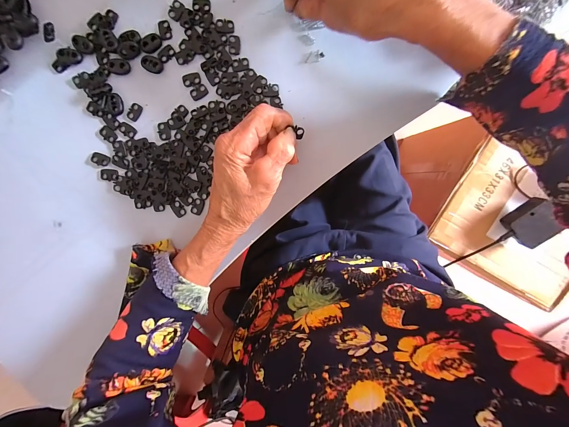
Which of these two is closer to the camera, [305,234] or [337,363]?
[337,363]

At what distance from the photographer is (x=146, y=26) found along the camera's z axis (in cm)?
25.7

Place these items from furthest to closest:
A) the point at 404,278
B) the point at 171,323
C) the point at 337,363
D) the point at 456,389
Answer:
the point at 404,278, the point at 171,323, the point at 337,363, the point at 456,389

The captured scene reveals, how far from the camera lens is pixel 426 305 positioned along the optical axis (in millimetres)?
276

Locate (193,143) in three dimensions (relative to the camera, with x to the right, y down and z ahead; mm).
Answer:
(-97, -74, 269)

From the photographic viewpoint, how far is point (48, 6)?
0.819 feet

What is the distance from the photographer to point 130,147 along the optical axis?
0.884 feet

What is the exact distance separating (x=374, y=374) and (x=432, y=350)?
66 millimetres

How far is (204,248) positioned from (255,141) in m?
0.108

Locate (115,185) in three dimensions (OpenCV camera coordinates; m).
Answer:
(-0.183, -0.030, 0.272)

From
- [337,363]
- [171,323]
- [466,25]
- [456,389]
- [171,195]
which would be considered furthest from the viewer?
[171,195]

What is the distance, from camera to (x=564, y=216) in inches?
8.46

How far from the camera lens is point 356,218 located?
1.371 feet

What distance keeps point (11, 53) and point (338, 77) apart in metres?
0.329

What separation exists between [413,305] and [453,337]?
0.054 metres

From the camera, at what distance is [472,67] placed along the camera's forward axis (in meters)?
0.175

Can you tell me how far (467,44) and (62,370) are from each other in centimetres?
50.8

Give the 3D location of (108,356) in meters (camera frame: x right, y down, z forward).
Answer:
(-0.162, 0.131, 0.232)

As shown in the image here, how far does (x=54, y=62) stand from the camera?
258mm

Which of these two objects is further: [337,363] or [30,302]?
[30,302]

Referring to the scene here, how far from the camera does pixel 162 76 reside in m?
0.265

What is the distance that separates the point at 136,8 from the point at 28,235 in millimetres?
266
